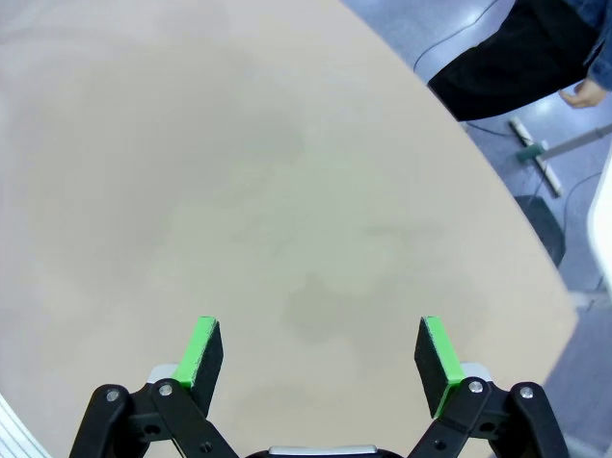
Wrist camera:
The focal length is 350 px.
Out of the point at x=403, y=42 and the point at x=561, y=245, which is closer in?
The point at x=561, y=245.
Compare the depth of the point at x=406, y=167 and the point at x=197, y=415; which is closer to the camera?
The point at x=197, y=415.
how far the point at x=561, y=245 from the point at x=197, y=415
1.305m.
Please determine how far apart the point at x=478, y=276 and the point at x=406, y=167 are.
0.150m.
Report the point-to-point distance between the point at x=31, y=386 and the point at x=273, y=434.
0.253m.
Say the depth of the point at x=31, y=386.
0.246m.
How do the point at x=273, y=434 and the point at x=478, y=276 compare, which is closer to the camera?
The point at x=273, y=434.
